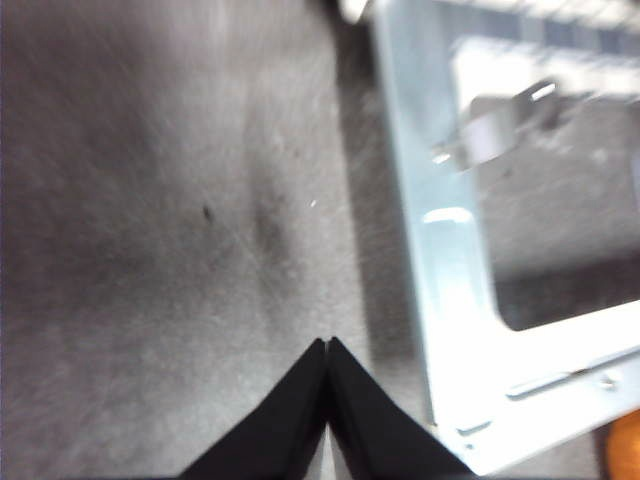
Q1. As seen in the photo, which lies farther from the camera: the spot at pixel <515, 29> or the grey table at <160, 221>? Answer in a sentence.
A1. Between the spot at pixel <515, 29> and the grey table at <160, 221>, the one lying at greater depth is the spot at pixel <515, 29>.

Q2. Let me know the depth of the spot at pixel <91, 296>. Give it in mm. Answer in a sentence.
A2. Seen from the camera, the spot at pixel <91, 296> lies at a depth of 148 mm.

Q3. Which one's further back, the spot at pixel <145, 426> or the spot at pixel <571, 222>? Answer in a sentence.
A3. Between the spot at pixel <145, 426> and the spot at pixel <571, 222>, the more distant from the lens is the spot at pixel <571, 222>.

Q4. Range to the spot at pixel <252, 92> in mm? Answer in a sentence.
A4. The camera is separated from the spot at pixel <252, 92> by 181 mm.

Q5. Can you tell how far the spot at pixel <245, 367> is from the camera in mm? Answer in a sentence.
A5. Looking through the camera, the spot at pixel <245, 367> is about 165 mm away.

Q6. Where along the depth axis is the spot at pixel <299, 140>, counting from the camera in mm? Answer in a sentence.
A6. In camera coordinates, the spot at pixel <299, 140> has a depth of 187 mm.

